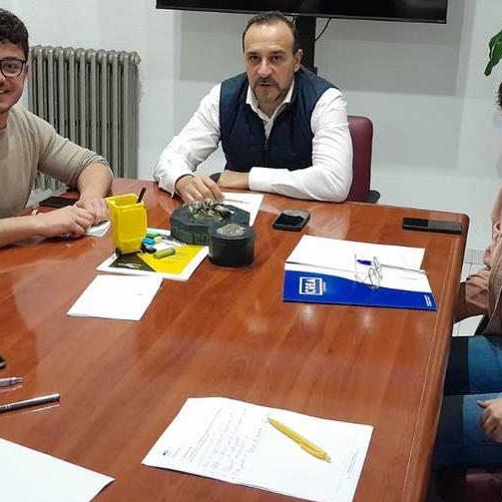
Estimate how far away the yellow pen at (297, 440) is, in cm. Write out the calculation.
Opposite edges: (267, 418), (330, 461)
True size parallel to the image plane ≈ 11.0 cm
Apparent size = √((330 - 267)² + (461 - 418)²) = 76 px
Focal length ≈ 870 px
Distance from the camera = focal length · true size / apparent size = 870 · 11.0 / 76 = 125.9 cm
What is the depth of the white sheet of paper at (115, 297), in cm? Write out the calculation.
Opposite edges: (67, 314), (162, 279)
True size parallel to the image plane ≈ 20.4 cm
Apparent size = √((162 - 67)² + (314 - 279)²) = 101 px
Distance from the camera = focal length · true size / apparent size = 870 · 20.4 / 101 = 175.7 cm
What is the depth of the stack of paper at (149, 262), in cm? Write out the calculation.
Opposite edges: (99, 265), (200, 264)
True size parallel to the image plane ≈ 22.6 cm
Apparent size = √((200 - 99)² + (265 - 264)²) = 101 px
Distance from the camera = focal length · true size / apparent size = 870 · 22.6 / 101 = 194.7 cm
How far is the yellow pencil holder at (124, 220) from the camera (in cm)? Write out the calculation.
Opposite edges: (124, 194), (132, 253)
True size parallel to the image plane ≈ 13.5 cm
Apparent size = √((132 - 124)² + (253 - 194)²) = 60 px
Distance from the camera = focal length · true size / apparent size = 870 · 13.5 / 60 = 195.8 cm
